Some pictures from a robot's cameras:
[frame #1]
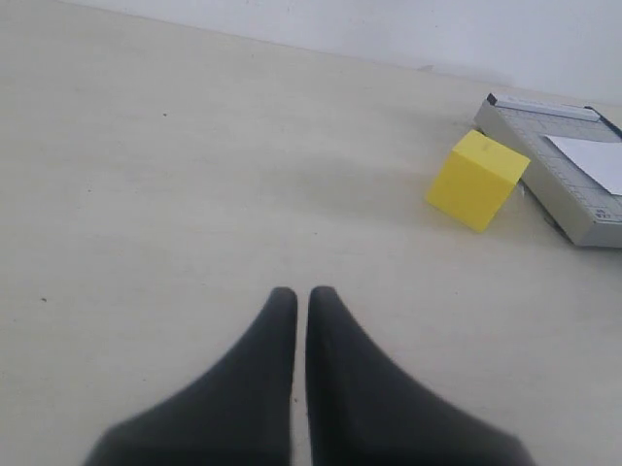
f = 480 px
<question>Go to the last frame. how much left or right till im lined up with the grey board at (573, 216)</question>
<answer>It's 24.9 cm right.</answer>
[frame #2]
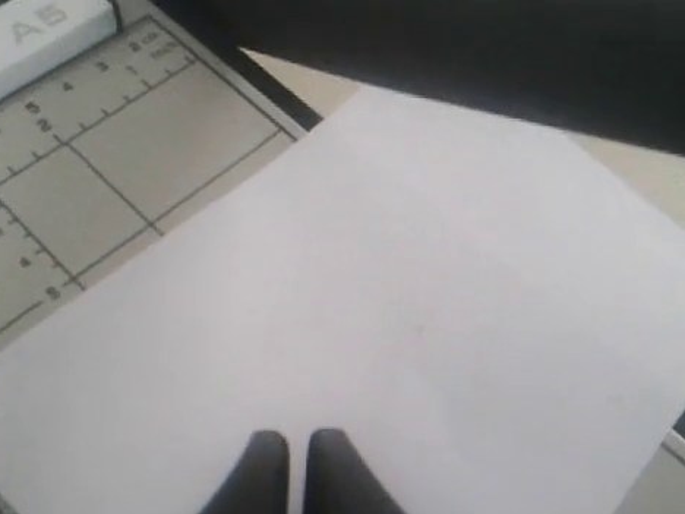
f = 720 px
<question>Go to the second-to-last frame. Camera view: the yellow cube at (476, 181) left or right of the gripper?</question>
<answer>Pretty sure it's right.</answer>
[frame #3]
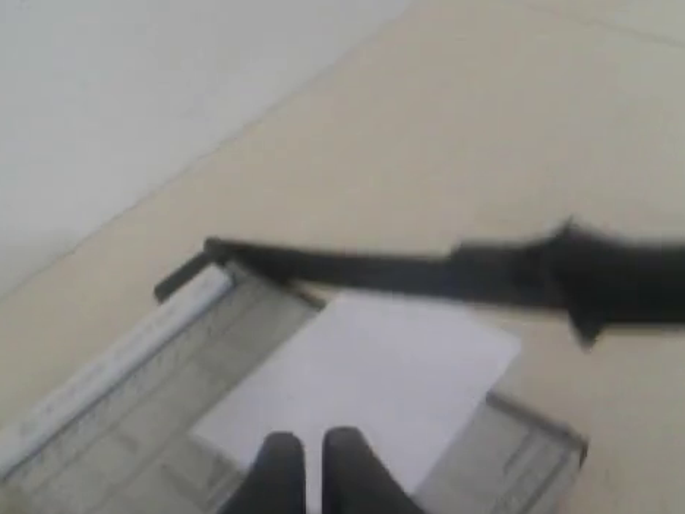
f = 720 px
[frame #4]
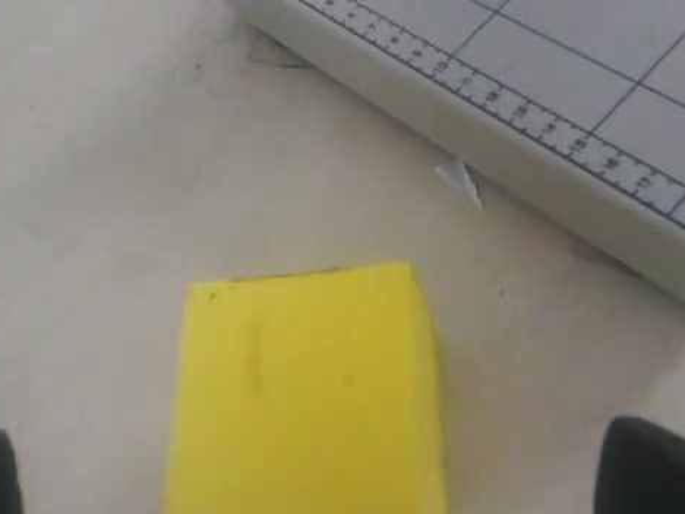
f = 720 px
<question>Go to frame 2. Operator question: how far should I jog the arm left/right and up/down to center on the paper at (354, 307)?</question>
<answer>0.9 cm right and 2.0 cm up, roughly.</answer>
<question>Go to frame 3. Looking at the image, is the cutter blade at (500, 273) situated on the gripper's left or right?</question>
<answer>Pretty sure it's right.</answer>
